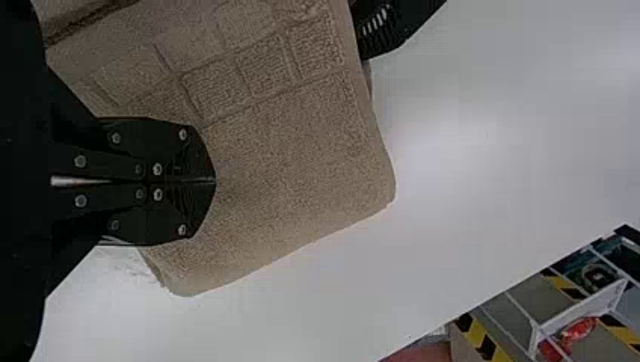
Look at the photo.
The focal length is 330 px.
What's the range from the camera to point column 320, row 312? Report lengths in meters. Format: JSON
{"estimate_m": 0.353}
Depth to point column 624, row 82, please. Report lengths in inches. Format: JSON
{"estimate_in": 13.5}
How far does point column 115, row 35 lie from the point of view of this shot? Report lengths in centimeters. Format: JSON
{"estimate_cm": 15.1}
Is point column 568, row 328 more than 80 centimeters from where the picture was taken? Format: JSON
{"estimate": true}
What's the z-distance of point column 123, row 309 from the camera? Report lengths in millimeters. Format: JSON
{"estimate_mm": 264}
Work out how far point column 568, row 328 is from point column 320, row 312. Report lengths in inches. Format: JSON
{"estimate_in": 71.4}
